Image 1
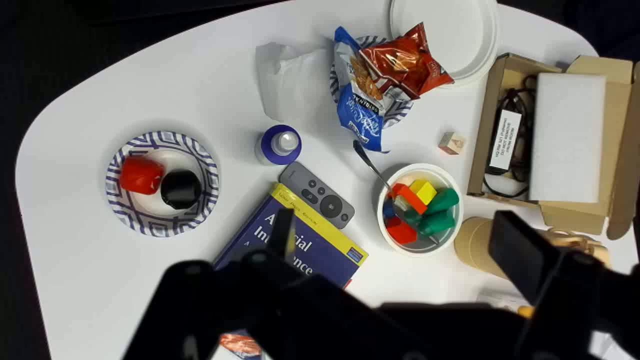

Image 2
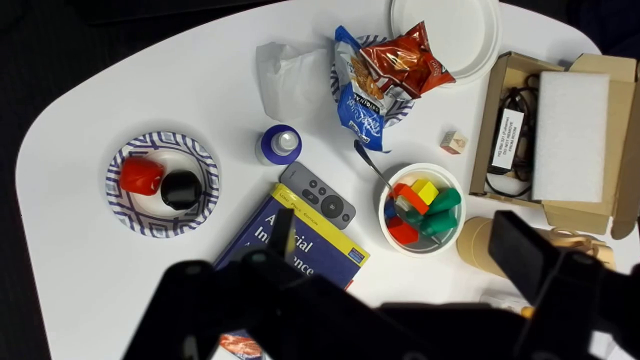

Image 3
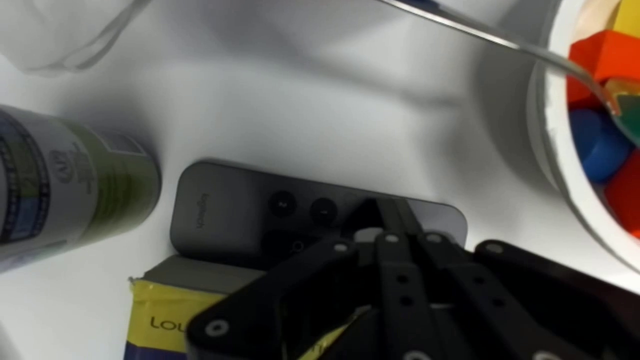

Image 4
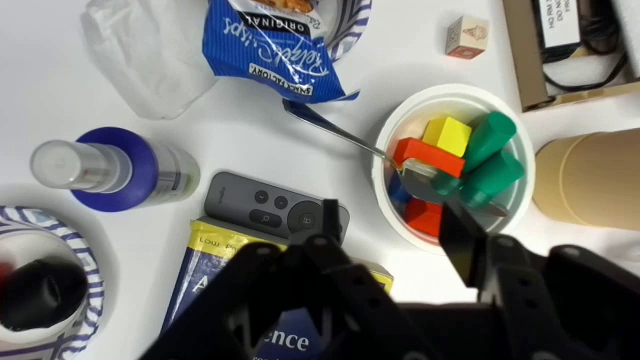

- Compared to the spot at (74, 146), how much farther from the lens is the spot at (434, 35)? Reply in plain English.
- 22.2 cm farther.
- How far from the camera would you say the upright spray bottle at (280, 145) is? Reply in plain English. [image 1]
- 40.7 cm.
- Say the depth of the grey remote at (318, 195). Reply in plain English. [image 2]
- The grey remote at (318, 195) sits about 60.7 cm away.
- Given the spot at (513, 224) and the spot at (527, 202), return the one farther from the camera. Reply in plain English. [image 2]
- Farther: the spot at (527, 202)
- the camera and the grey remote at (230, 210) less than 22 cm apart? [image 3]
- Yes.
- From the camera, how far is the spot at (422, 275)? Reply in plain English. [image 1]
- Somewhere near 67.1 cm.
